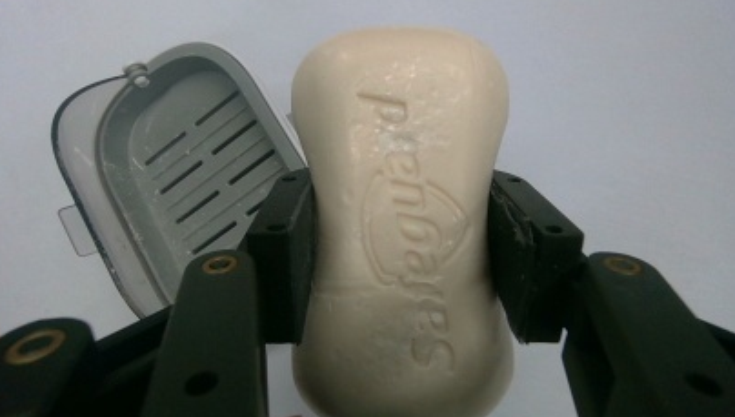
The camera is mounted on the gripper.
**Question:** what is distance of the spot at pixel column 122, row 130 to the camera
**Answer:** 18.2 centimeters

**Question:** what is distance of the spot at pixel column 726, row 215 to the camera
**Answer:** 20.8 centimeters

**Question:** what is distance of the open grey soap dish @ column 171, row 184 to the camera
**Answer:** 18.2 centimeters

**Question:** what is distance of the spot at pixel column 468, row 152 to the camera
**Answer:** 8.7 centimeters

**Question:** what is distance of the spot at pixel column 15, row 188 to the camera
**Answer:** 20.3 centimeters

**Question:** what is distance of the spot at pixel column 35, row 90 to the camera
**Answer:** 21.3 centimeters

